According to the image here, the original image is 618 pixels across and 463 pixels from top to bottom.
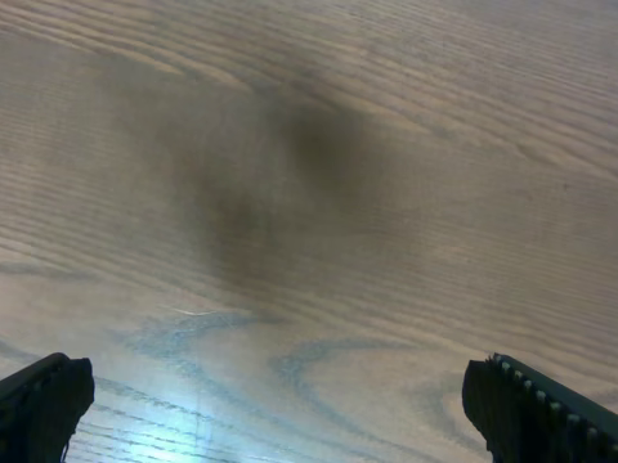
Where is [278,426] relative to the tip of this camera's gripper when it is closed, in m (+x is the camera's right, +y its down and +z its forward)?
(-0.015, 0.108, 0.206)

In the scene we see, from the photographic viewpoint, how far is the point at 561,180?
0.384m

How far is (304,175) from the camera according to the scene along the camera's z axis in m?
0.347

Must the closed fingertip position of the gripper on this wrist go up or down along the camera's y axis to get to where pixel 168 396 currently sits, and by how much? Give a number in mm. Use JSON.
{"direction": "down", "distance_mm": 85}

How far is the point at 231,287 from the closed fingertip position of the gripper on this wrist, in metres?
0.229

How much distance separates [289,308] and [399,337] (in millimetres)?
89

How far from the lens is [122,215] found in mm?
316

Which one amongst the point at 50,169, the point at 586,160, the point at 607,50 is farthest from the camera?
the point at 607,50

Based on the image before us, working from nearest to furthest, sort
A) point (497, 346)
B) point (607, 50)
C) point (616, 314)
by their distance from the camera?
1. point (497, 346)
2. point (616, 314)
3. point (607, 50)

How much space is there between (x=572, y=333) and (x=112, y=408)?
1.188ft

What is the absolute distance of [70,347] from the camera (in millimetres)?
289

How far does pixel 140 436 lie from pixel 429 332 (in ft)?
0.746

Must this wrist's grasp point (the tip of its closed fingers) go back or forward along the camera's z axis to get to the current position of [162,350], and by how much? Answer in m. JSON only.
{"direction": "forward", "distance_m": 0.204}

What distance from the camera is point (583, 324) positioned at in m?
0.357

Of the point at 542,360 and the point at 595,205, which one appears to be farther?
the point at 595,205

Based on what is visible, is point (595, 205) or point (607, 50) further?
point (607, 50)

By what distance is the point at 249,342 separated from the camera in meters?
0.311

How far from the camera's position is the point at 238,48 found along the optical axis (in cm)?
36.4

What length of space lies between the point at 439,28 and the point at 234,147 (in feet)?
0.750

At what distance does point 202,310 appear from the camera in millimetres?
310

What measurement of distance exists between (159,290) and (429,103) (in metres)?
0.281

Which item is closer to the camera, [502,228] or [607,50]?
[502,228]

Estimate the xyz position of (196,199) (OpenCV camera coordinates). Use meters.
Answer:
(-0.090, -0.025, 0.328)

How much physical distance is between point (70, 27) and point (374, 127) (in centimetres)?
27.6

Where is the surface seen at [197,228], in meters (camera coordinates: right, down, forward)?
(-0.087, -0.003, 0.323)

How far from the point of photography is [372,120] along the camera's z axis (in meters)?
0.369

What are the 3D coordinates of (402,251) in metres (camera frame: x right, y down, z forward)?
(0.075, 0.016, 0.346)
